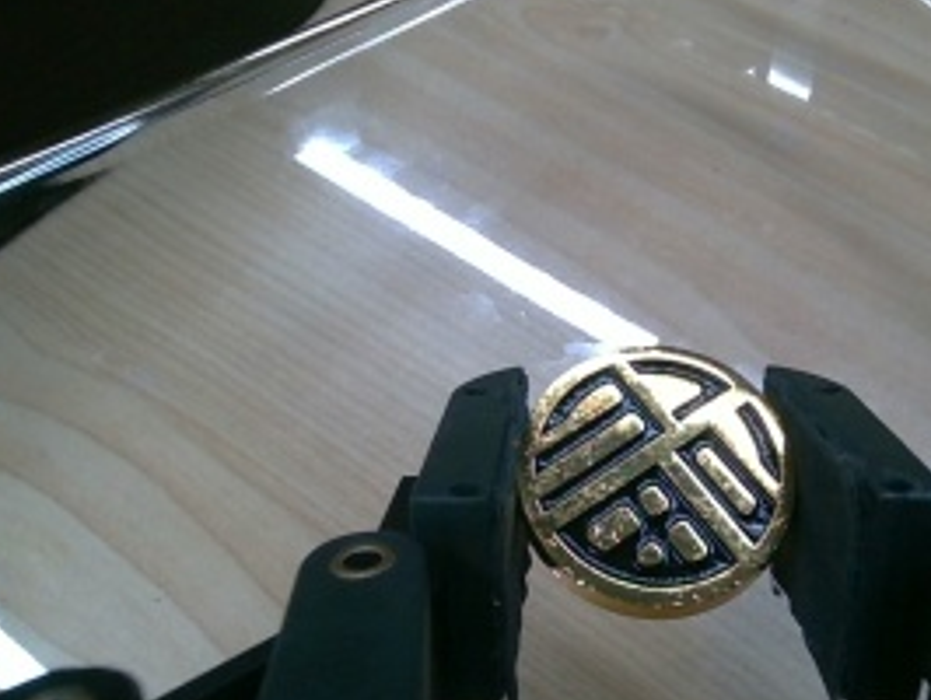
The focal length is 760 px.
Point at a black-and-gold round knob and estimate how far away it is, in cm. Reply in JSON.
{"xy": [656, 481], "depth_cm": 8.1}
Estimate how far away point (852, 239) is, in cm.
19.1
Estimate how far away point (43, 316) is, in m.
0.174
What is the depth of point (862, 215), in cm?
19.5
